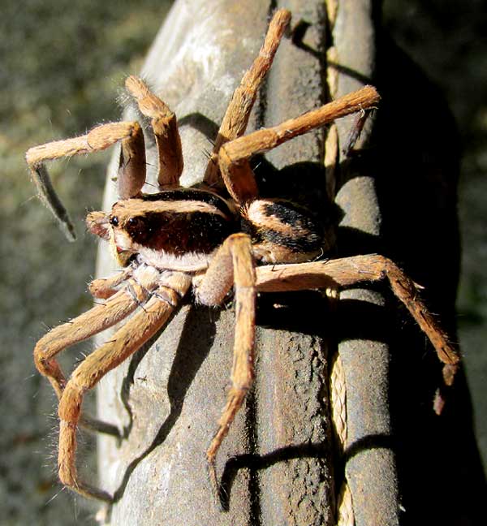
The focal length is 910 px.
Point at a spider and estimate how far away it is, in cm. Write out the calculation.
Pixel: (200, 248)
Edge pixels: (50, 382), (371, 86)
Apparent span = √((371 - 50)² + (382 - 86)²) = 437 px
True span ≈ 3.6 cm
Depth = focal length · true span / apparent span = 910 · 3.6 / 437 = 7.5 cm
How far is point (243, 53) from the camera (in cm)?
7.9
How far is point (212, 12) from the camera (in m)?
0.08
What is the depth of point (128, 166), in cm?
7.7
